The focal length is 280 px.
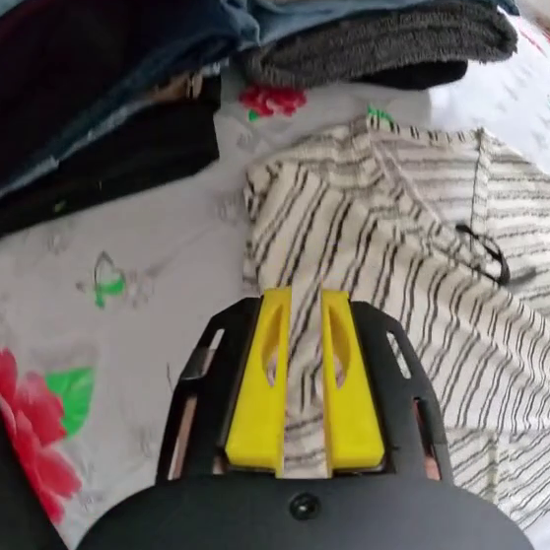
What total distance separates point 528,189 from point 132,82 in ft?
1.540

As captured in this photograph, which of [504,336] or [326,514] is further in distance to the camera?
[504,336]

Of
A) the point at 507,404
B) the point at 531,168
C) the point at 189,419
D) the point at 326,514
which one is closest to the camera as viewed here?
the point at 326,514

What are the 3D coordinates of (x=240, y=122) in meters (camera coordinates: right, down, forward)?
(-0.039, -0.158, 0.266)

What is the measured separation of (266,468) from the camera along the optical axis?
5.8 centimetres

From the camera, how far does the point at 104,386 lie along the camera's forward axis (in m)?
0.197

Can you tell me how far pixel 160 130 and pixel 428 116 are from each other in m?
0.315

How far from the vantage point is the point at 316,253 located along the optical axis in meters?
0.219

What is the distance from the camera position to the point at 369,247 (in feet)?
0.727

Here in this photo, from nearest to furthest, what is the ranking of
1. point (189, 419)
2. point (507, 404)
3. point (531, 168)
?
point (189, 419) < point (507, 404) < point (531, 168)

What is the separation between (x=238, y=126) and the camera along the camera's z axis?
0.265 meters

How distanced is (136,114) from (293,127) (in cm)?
15.5

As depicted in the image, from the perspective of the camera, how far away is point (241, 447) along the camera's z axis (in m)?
0.061

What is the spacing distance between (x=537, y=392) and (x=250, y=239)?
356mm

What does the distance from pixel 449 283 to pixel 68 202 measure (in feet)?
1.176

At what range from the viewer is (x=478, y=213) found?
10.14 inches

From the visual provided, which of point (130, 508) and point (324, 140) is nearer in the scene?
point (130, 508)

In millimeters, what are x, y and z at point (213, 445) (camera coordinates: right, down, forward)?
(-17, 42, 61)

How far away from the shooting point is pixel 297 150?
0.255 meters

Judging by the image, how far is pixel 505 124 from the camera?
1.019 feet

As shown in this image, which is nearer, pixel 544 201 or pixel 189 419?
pixel 189 419

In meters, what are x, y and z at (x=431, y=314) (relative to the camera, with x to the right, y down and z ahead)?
(0.132, 0.033, 0.210)

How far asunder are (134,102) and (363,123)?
220 millimetres
